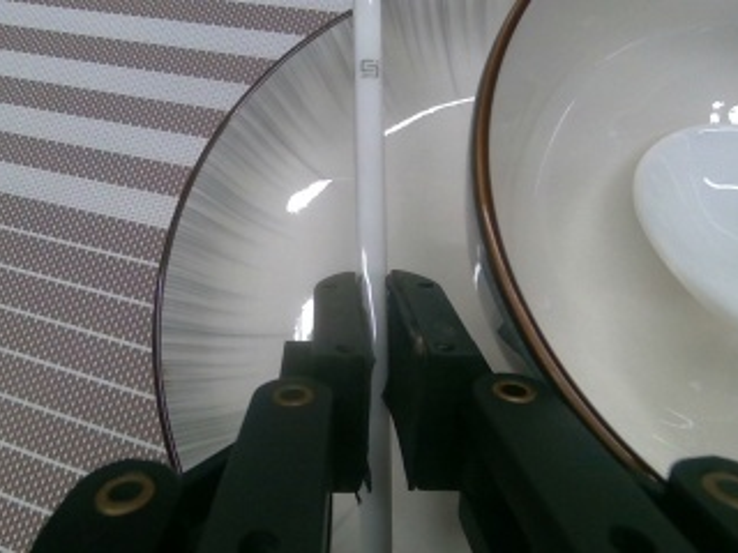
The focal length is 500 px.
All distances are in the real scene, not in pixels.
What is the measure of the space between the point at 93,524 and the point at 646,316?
4.54 inches

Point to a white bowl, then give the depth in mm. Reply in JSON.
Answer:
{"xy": [586, 173], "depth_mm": 123}

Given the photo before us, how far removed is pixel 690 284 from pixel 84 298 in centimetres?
16.2

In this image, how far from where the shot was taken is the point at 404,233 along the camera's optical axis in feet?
0.47

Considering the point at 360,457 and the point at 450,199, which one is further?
the point at 450,199

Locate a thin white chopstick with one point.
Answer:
(370, 173)

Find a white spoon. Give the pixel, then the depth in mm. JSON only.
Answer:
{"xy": [725, 208], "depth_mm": 114}

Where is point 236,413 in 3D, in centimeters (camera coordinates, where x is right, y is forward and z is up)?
(-3.2, 11.9, -3.3)

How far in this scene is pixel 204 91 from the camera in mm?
169

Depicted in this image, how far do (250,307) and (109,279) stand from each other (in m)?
0.06

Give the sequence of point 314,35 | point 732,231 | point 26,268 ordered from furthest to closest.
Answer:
point 26,268, point 314,35, point 732,231

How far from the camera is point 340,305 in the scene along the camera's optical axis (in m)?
0.09

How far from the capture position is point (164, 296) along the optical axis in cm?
11.4

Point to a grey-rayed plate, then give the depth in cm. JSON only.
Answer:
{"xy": [266, 231], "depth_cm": 13.7}

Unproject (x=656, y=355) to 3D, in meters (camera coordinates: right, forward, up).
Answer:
(0.063, 0.117, -0.018)

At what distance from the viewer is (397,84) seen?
14.6 centimetres

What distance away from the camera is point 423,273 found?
13.9 cm

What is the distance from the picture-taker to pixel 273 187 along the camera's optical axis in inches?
5.43

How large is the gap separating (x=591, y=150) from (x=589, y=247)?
0.02m

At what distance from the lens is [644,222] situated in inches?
4.51

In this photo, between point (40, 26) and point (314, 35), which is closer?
point (314, 35)
